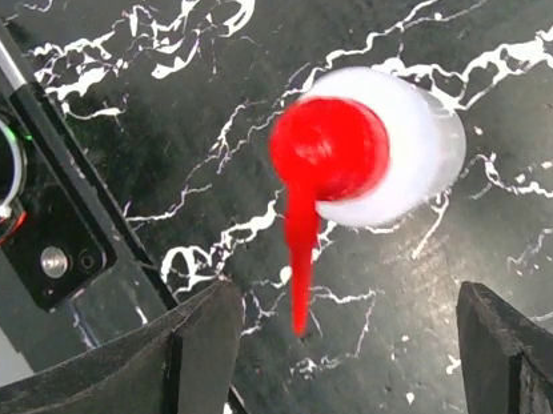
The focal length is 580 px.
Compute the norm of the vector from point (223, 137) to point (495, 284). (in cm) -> Approx. 17.3 centimetres
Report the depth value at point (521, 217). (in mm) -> Approx. 277 millimetres
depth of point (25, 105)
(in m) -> Approx. 0.399 metres
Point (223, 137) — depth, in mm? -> Approx. 343 millimetres
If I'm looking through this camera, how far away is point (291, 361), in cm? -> Approx. 34.2 centimetres
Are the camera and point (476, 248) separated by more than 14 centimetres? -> Yes
